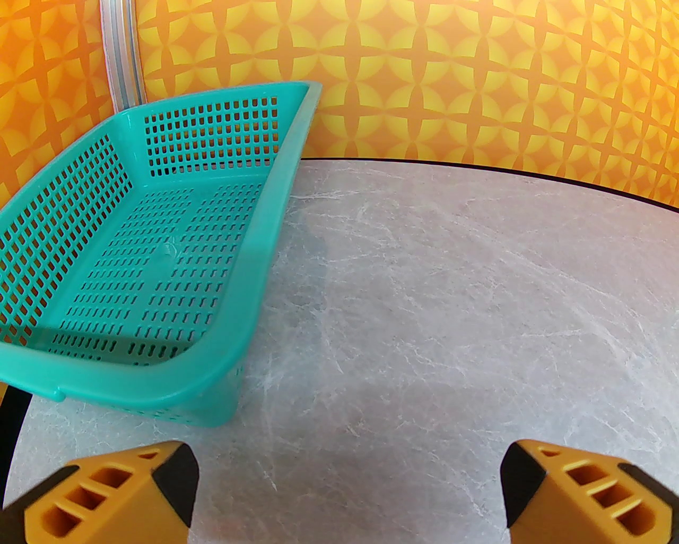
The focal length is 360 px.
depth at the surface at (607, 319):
0.230 metres
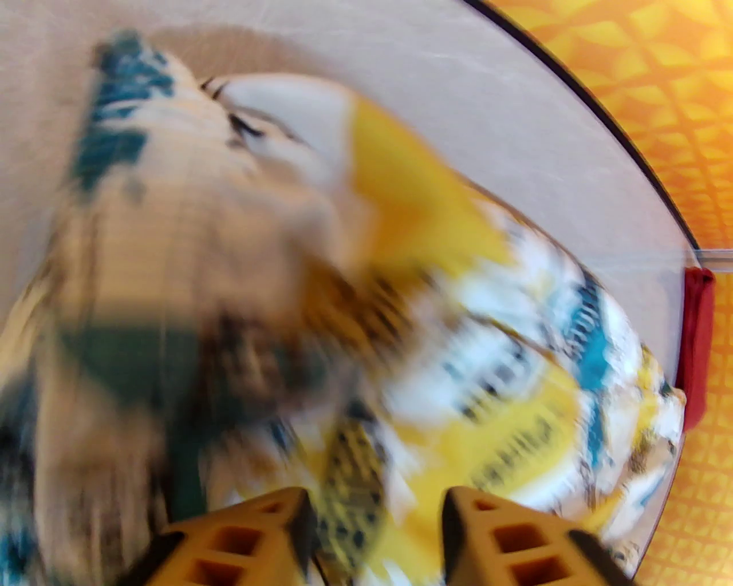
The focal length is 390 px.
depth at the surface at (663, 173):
0.280 metres
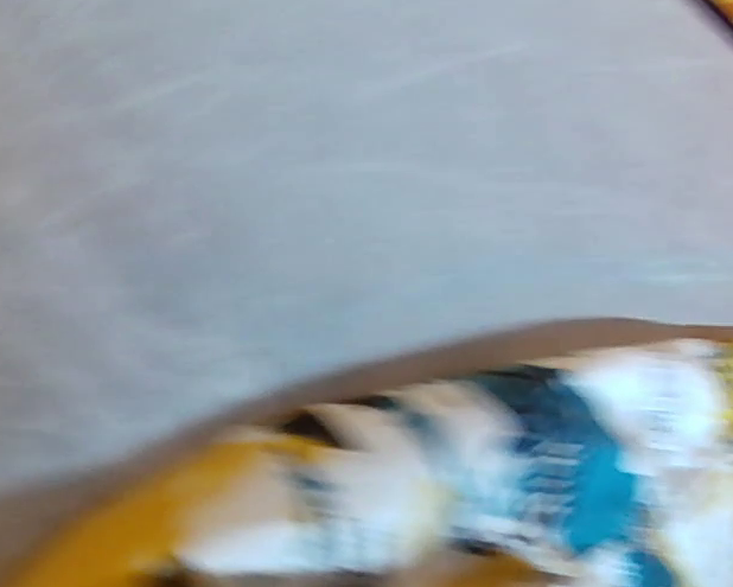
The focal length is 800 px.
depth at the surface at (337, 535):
0.151 metres
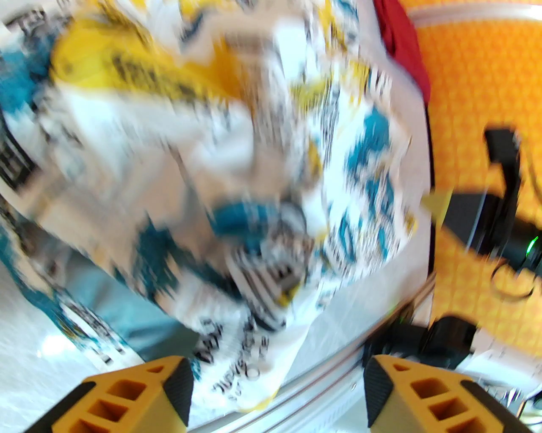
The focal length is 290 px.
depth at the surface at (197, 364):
0.150 metres
